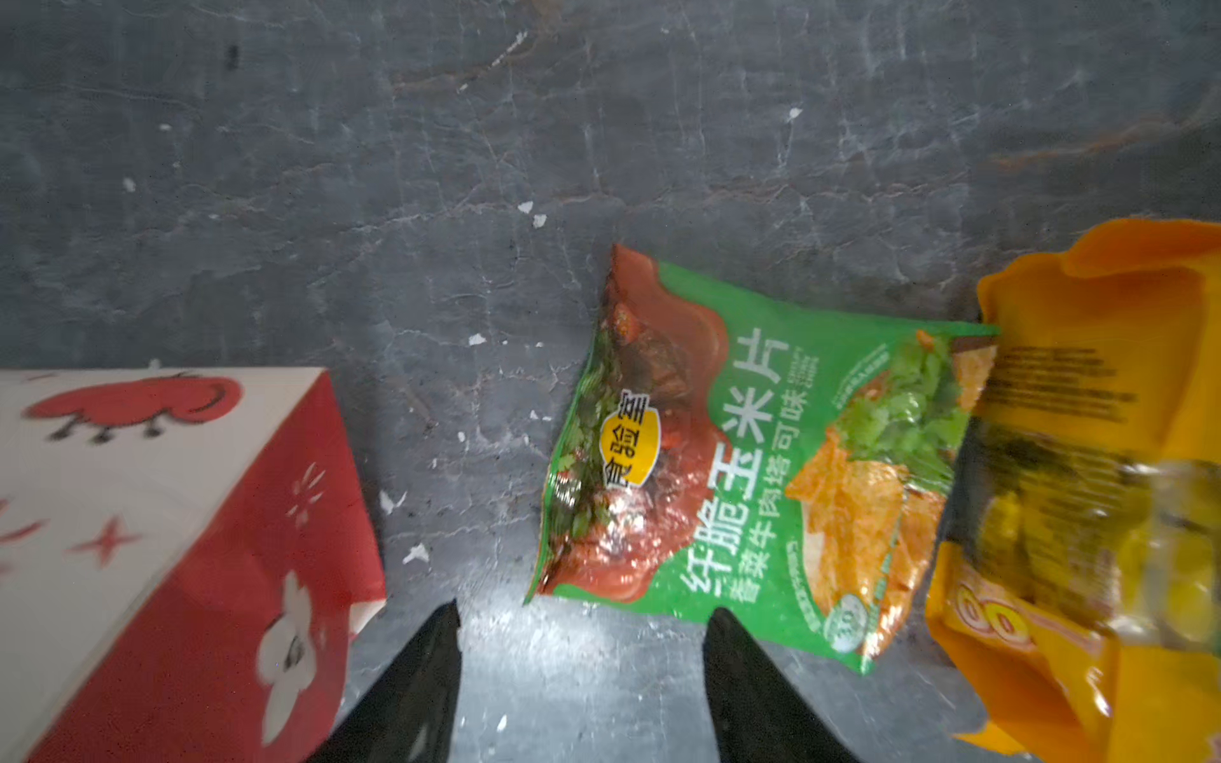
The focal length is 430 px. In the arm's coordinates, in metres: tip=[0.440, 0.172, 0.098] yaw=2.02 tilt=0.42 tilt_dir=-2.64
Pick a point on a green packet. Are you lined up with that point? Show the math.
Green packet: at (752, 470)
Spot straight below the gripper: (584, 525)
Gap right in the image ≈ 0.058 m
Gap up in the image ≈ 0.020 m
Image right, in the arm's axes = (cos(yaw), sin(yaw)) = (cos(2.02), sin(2.02)) = (-0.434, 0.901)
Image up, in the arm's axes = (-sin(yaw), cos(yaw)) = (-0.901, -0.434)
Move = gap right × image right + gap up × image up = 0.058 × (-0.434, 0.901) + 0.020 × (-0.901, -0.434) = (-0.043, 0.044) m
Target = tip + move = (0.440, 0.172) + (-0.043, 0.044) = (0.397, 0.216) m
Distance to move = √((-0.043)² + 0.044²) = 0.062 m
Lined up (within 0.02 m)? 0.062 ≥ 0.02, so no
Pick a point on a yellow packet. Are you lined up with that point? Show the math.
Yellow packet: at (1075, 608)
Spot straight below the gripper: (584, 525)
Gap right in the image ≈ 0.149 m
Gap up in the image ≈ -0.015 m
Image right, in the arm's axes = (cos(yaw), sin(yaw)) = (cos(2.02), sin(2.02)) = (-0.434, 0.901)
Image up, in the arm's axes = (-sin(yaw), cos(yaw)) = (-0.901, -0.434)
Move = gap right × image right + gap up × image up = 0.149 × (-0.434, 0.901) + (-0.015) × (-0.901, -0.434) = (-0.051, 0.141) m
Target = tip + move = (0.440, 0.172) + (-0.051, 0.141) = (0.389, 0.313) m
Distance to move = √((-0.051)² + 0.141²) = 0.150 m
Lined up (within 0.02 m)? 0.150 ≥ 0.02, so no
